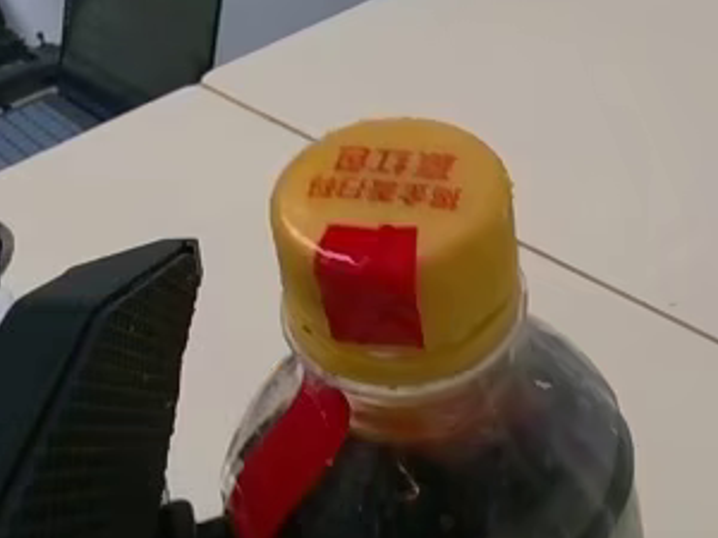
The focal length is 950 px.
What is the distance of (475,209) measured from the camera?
0.296 ft

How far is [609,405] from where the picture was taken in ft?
0.42

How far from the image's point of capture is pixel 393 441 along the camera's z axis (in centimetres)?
10.8

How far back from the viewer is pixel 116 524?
8.0 centimetres

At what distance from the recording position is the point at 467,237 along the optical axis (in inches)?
3.48

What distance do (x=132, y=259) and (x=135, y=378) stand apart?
0.01m

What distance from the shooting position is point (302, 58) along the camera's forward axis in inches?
23.98

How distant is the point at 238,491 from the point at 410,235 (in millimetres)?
48

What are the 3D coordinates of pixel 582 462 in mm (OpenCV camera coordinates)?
(28, 24, 118)

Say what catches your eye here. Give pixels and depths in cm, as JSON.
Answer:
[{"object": "yellow cap", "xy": [391, 223], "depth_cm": 9.0}]

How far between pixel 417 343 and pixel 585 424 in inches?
1.47

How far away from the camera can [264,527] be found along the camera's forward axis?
11.6cm

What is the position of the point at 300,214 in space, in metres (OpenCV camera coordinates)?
(-0.006, -0.005, 0.092)

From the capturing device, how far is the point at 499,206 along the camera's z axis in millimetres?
91
